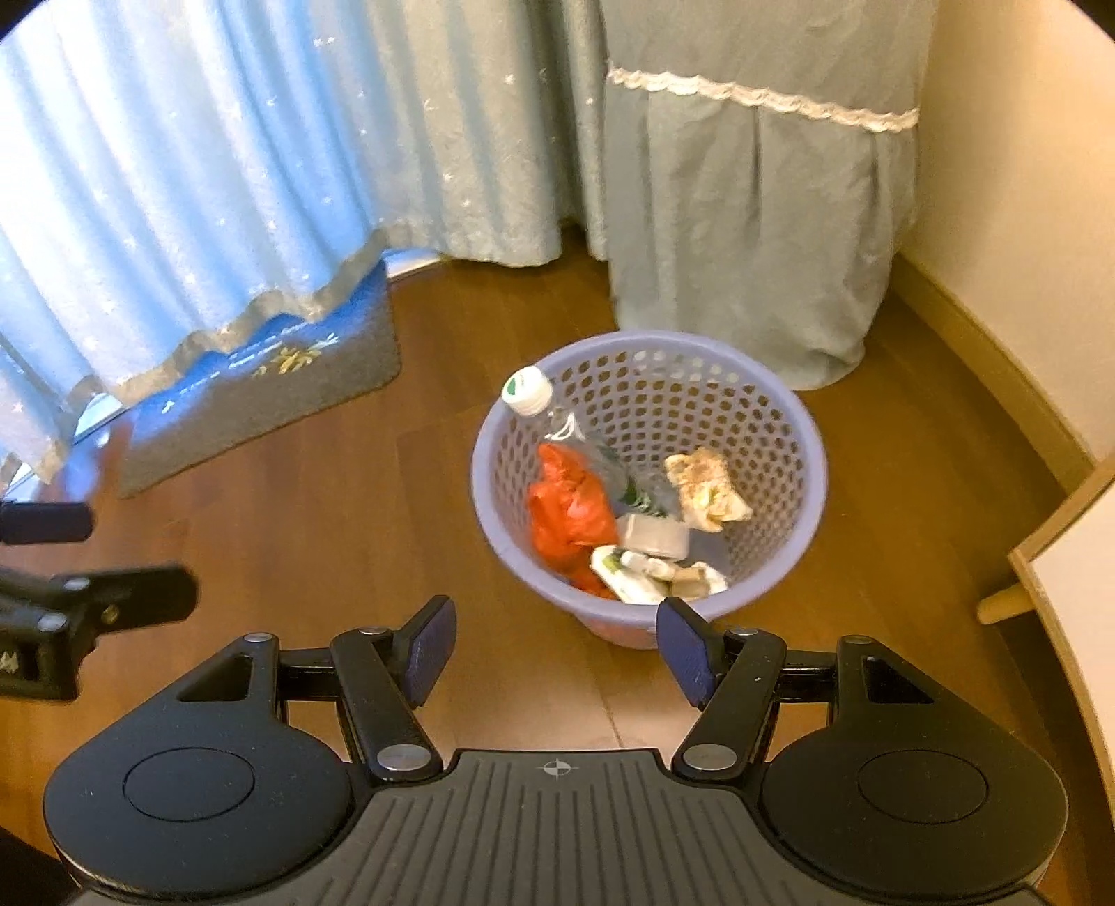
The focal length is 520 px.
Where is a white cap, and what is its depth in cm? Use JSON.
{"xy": [527, 390], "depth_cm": 35.0}
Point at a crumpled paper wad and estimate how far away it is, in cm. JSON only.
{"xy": [706, 485], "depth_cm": 41.3}
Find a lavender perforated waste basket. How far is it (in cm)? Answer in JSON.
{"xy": [766, 447], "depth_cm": 37.8}
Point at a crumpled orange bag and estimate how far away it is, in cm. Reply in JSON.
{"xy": [568, 505], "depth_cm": 37.5}
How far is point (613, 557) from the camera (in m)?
0.373
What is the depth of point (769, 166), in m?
0.404
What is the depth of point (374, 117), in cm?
60.7
